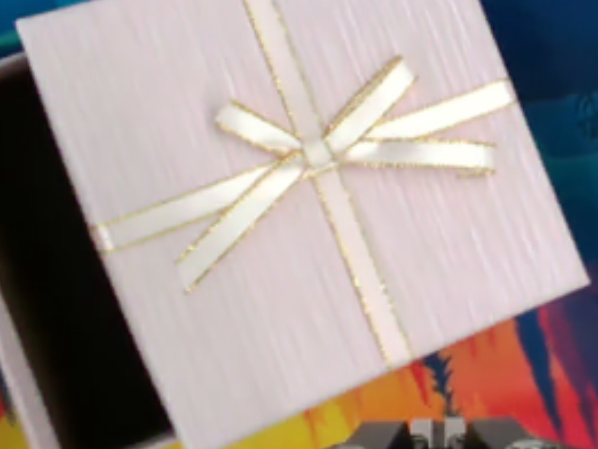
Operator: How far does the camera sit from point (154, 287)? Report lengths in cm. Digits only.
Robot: 34.4
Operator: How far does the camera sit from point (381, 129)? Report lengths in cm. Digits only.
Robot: 35.3
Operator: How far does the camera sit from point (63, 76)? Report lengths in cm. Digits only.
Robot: 34.3
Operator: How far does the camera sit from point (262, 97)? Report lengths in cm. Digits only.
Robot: 34.9
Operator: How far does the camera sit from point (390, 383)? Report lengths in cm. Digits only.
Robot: 43.1
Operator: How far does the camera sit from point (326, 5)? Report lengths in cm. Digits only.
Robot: 35.3
